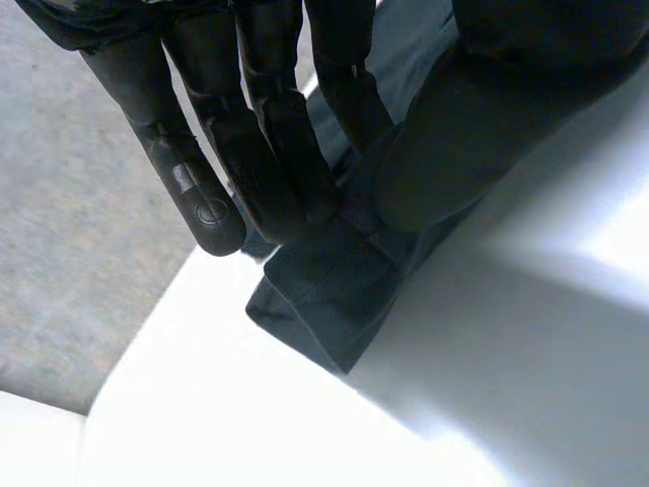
Input: Distance of the spot at pixel <13, 112> relative to the spot at pixel <80, 267>? I need it in cm. Round it. Say it as you would aloud.
Output: twenty-three centimetres
Input: Camera-to-spot at pixel <161, 305> range? I need it in cm. Round it. Say it as you would aloud.
Output: sixty-five centimetres
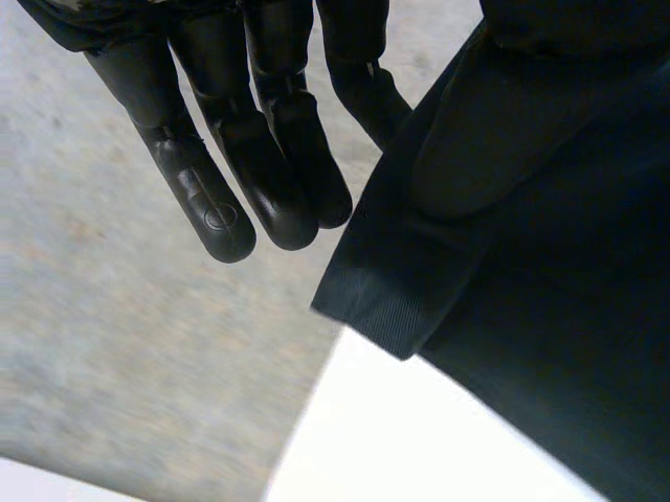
Input: Distance of the spot at pixel <211, 297> relative to the spot at pixel <19, 45>? I need it in cm. Round it. Say it as you would aloud.
Output: forty-one centimetres
Input: Camera-to-spot at pixel <259, 307> range? I need it in cm. Round it. Say it as you would aloud.
Output: sixty-two centimetres
